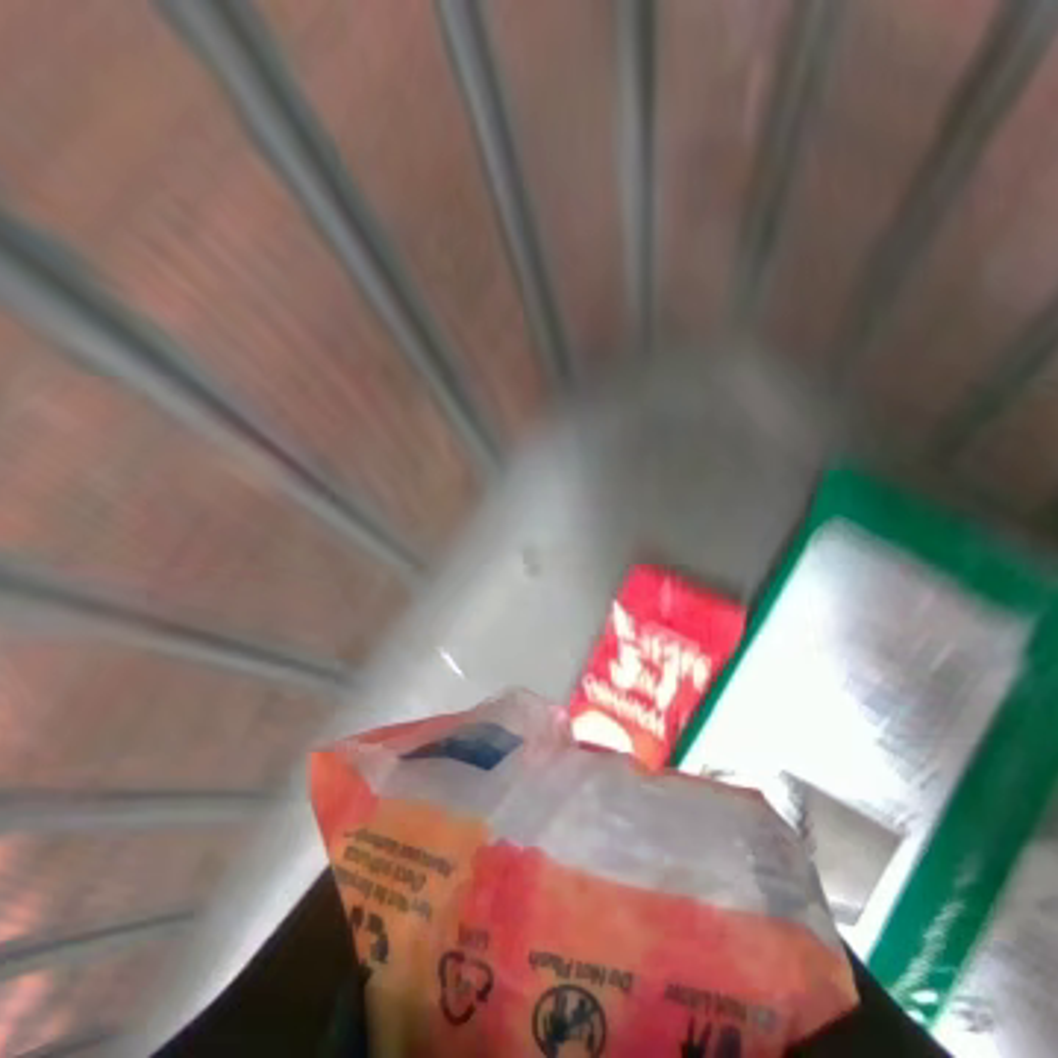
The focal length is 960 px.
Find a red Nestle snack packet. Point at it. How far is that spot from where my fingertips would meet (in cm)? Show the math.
Where the fingertips would meet: at (519, 869), depth ≈ 9.5 cm
Red Nestle snack packet: at (677, 627), depth ≈ 25.9 cm
Forward = object depth - fingertip depth = 25.9 - 9.5 = 16.4 cm
Right of the fingertips ≈ 4.1 cm
Down from the fingertips ≈ -0.8 cm
Distance = √(forward² + right² + down²) = √(16.4² + 4.1² + (-0.8)²) = 16.9 cm
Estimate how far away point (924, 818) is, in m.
0.239
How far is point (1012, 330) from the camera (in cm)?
19.9
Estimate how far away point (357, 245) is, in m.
0.170
